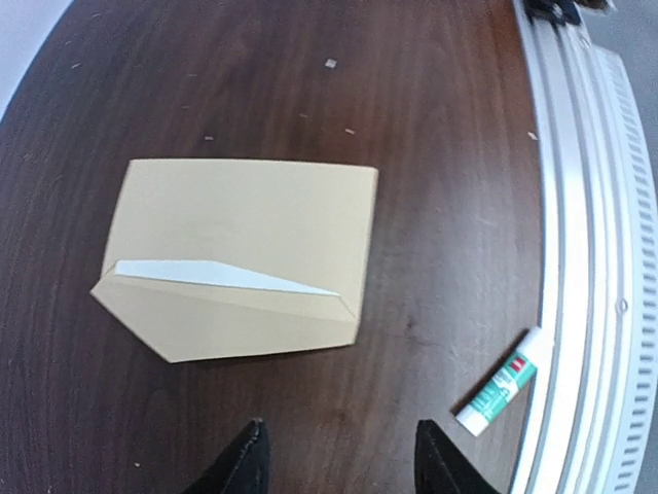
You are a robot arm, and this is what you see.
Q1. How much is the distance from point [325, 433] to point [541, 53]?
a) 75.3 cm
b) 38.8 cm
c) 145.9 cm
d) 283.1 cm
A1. b

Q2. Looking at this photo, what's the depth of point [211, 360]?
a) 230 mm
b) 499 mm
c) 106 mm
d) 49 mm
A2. a

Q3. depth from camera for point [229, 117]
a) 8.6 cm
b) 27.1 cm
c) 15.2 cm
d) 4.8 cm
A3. b

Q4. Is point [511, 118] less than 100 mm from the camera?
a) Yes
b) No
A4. b

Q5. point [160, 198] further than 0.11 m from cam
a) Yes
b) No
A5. a

